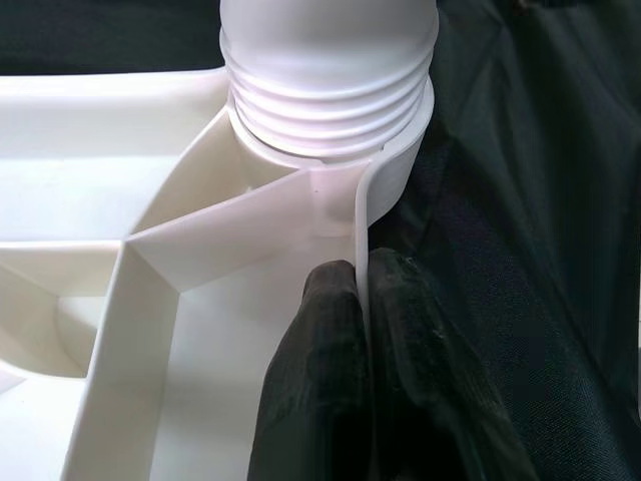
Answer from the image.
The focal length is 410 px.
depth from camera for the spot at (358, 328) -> 0.066m
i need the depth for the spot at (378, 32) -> 0.085m
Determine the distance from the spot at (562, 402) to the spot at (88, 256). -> 0.143m
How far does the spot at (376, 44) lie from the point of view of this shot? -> 0.087m
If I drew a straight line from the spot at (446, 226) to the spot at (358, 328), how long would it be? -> 0.090m
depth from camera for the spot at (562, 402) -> 0.114m
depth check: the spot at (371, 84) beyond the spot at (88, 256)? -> nope
